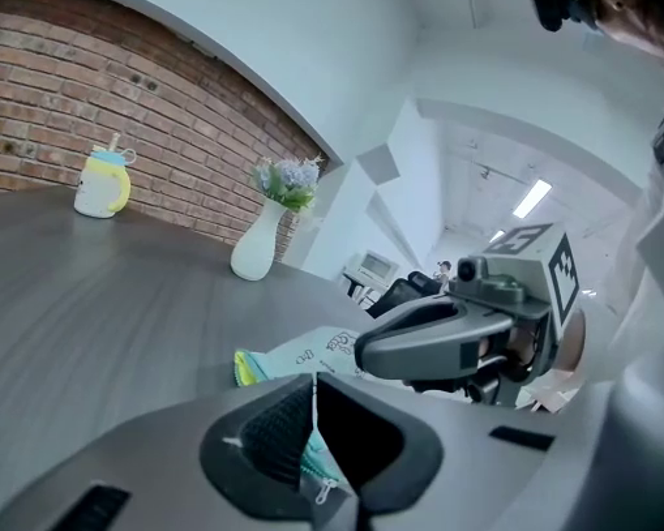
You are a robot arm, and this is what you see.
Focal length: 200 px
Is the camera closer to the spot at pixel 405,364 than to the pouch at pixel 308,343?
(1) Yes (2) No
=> 1
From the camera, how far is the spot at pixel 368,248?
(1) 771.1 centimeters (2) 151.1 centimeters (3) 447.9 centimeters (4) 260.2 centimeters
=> 4
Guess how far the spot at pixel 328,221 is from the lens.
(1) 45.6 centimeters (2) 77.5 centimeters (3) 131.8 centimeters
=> 3
